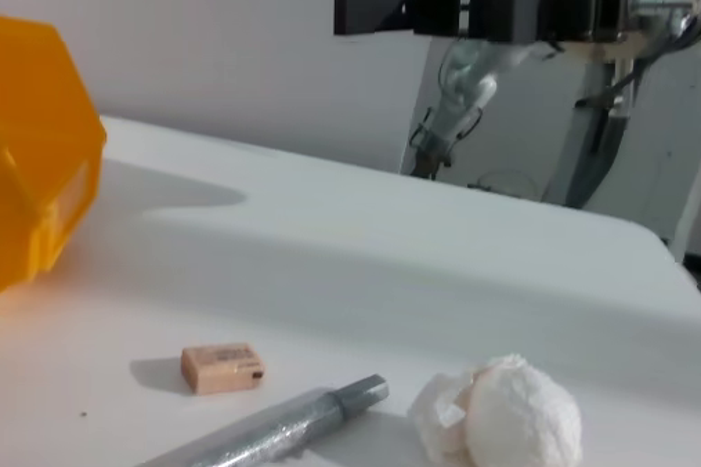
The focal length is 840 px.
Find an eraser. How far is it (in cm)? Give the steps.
Position in the image: (228, 368)
Edge pixels: (183, 372), (263, 364)
Size in pixels = √((263 − 183)² + (372 − 364)²) = 80 px
Actual size ≈ 3.5 cm
Distance = focal length × actual size / size in pixels = 840 × 3.5 / 80 = 36.8 cm
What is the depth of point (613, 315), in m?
0.520
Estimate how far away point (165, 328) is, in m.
0.415
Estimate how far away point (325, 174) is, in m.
0.697
